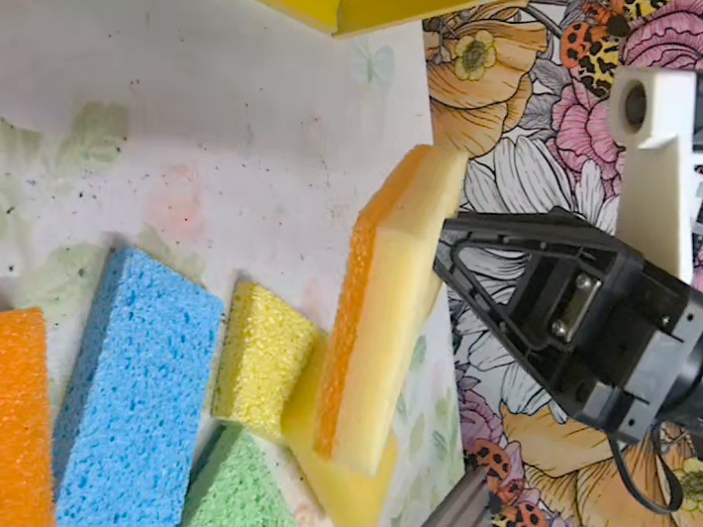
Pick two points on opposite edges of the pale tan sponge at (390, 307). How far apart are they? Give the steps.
Real size ≈ 3.4 cm
Edges: (341, 295), (426, 317)
Size in pixels = sqrt((426 - 341)^2 + (317 - 295)^2) = 88 px
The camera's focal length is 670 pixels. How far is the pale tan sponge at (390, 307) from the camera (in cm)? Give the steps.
Depth = focal length * real size / size in pixels = 670 * 3.4 / 88 = 25.9 cm
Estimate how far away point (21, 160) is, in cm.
28.6
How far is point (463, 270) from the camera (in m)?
0.276
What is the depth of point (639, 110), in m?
0.293
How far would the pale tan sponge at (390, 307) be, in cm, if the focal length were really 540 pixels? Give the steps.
Depth = focal length * real size / size in pixels = 540 * 3.4 / 88 = 20.9 cm
